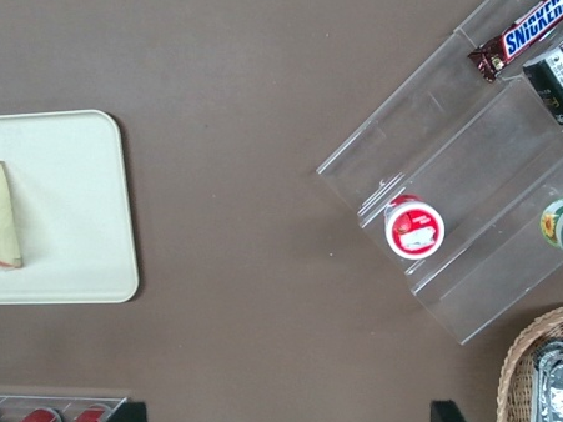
**Question:** what depth is pixel x=420, y=66 at
**Answer:** 56.8 cm

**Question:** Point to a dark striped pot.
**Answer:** no dark striped pot in view

**Question:** camera to the tray at x=74, y=176 distance pls
**Answer:** 66.2 cm

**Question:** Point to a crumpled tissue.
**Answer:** crumpled tissue not visible

